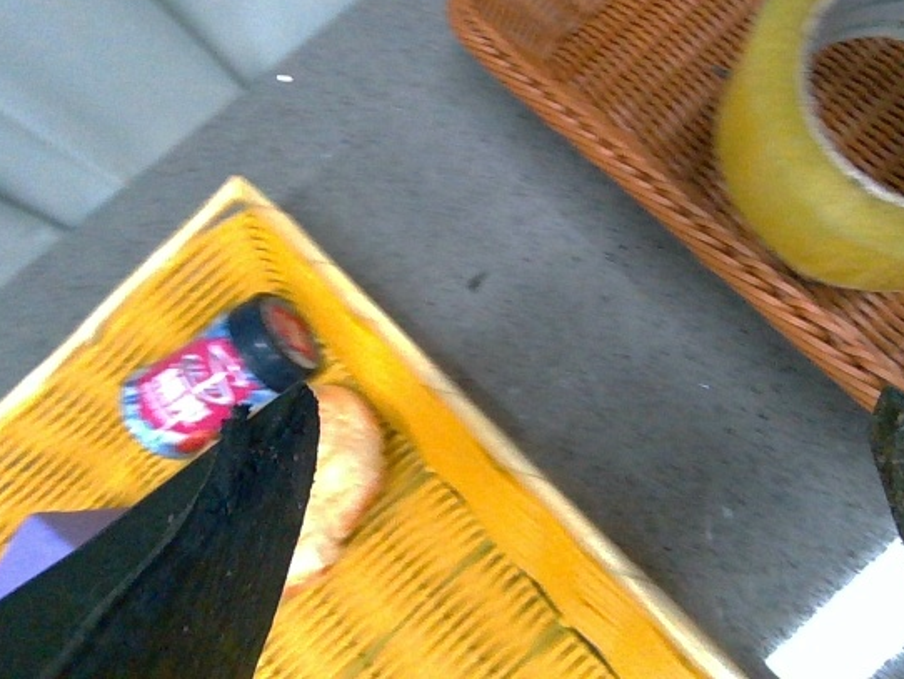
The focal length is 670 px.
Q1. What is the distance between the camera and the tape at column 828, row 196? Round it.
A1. 20cm

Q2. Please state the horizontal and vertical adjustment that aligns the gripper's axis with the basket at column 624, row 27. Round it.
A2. right 4cm; up 1cm

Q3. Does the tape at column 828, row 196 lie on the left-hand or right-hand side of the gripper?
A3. right

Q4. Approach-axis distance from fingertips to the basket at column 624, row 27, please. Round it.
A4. 30cm

